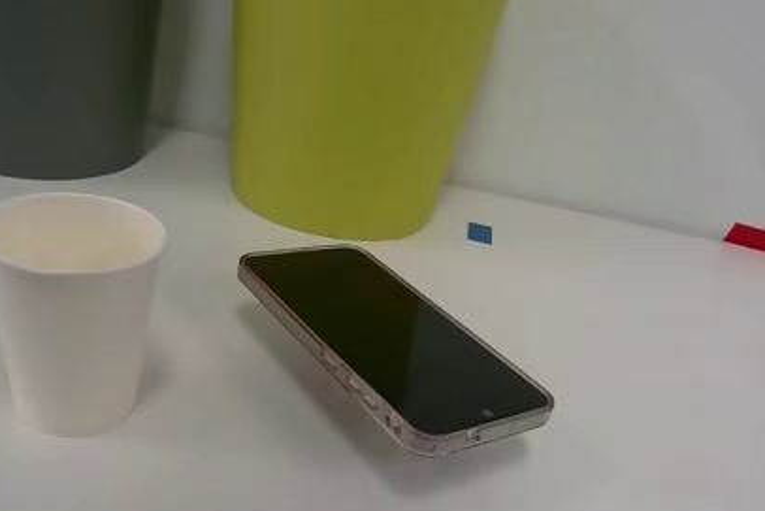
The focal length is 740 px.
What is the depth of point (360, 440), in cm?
33.6
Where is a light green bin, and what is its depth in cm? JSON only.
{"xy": [364, 21], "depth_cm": 43.8}
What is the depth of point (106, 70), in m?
0.51
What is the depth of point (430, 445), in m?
0.28
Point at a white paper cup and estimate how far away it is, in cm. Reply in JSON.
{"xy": [68, 296], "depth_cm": 26.2}
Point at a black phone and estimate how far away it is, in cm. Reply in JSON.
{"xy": [424, 378], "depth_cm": 31.8}
